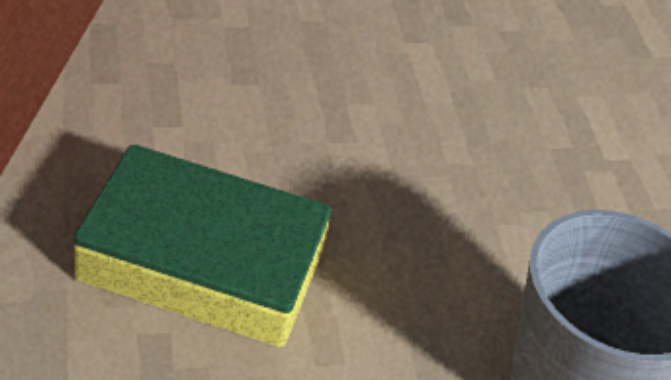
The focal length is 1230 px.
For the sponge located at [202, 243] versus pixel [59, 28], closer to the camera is the sponge located at [202, 243].
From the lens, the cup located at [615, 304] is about 56 centimeters away.
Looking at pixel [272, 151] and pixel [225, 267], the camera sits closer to pixel [225, 267].
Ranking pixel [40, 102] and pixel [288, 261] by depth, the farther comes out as pixel [40, 102].
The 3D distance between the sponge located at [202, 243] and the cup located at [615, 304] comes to 19 centimeters.
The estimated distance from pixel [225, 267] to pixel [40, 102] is 16 centimeters.
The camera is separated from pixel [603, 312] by 57 centimeters.
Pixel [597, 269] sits 55 centimeters from the camera.
